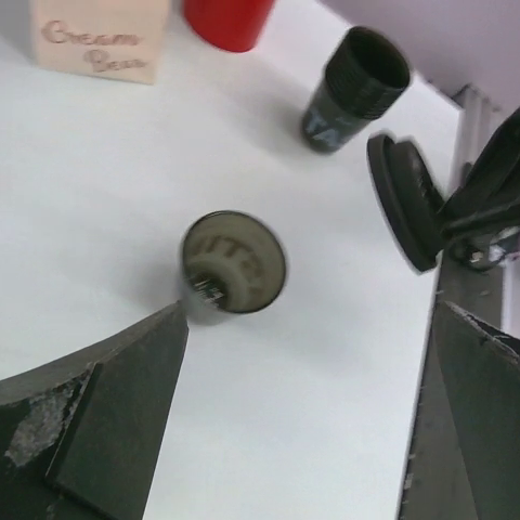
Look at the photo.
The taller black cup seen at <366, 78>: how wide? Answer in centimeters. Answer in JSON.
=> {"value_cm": 7.9}
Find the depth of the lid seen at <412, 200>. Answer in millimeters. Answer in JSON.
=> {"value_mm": 225}
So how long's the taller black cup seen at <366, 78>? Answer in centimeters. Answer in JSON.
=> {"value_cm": 14.8}
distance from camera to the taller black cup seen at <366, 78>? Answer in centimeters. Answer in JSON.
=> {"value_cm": 43.8}
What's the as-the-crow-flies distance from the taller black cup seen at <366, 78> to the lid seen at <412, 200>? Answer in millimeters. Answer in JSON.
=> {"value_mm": 266}
